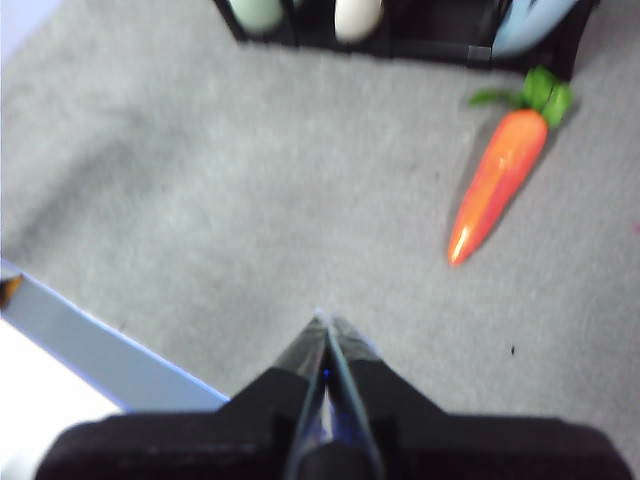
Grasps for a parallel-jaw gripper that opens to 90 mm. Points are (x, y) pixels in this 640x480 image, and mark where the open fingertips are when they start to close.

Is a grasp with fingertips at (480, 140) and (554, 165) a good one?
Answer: Yes

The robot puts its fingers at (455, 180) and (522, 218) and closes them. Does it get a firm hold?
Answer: Yes

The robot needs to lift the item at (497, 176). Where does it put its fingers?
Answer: [[460, 182], [521, 208]]

